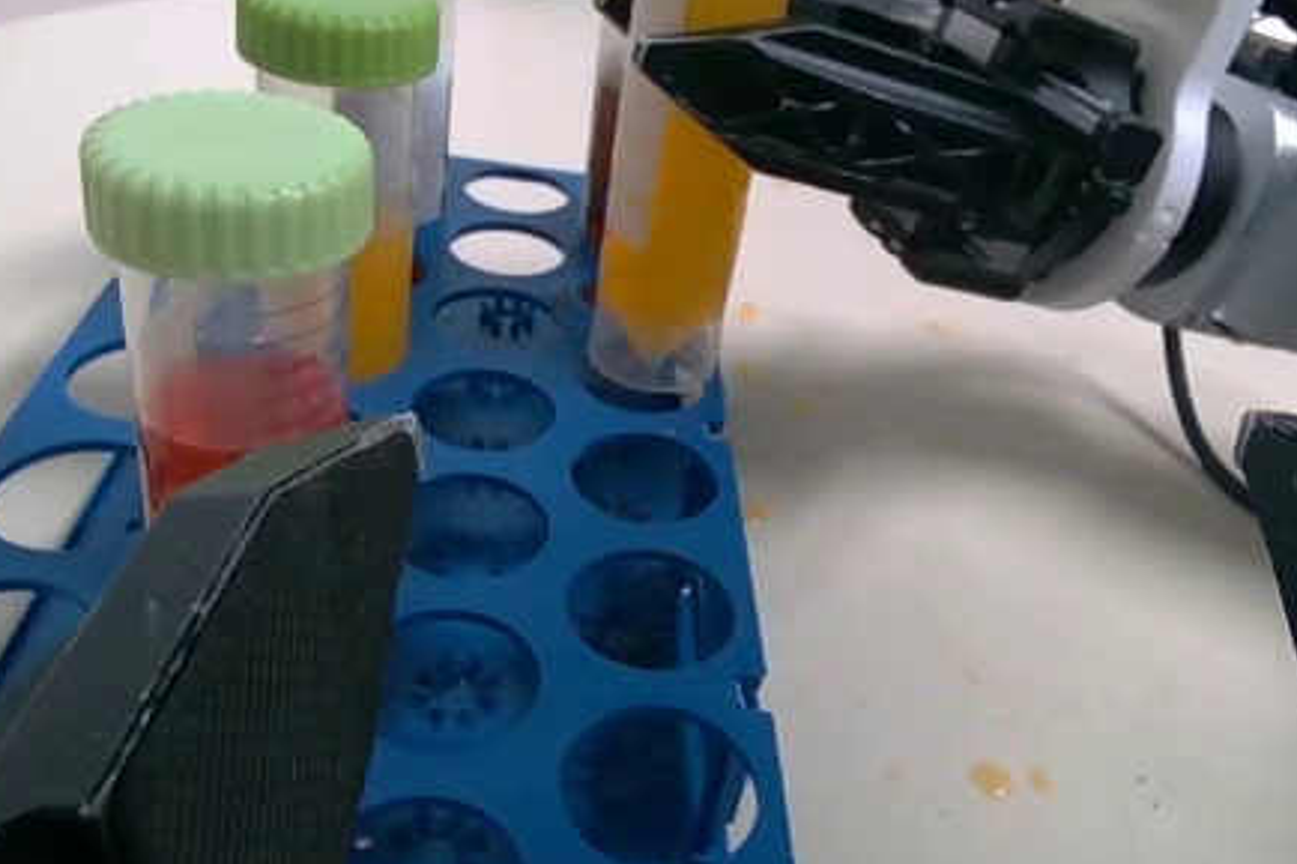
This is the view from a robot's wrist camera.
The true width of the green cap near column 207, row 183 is 0.033 m.
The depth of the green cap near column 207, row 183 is 0.139 m.
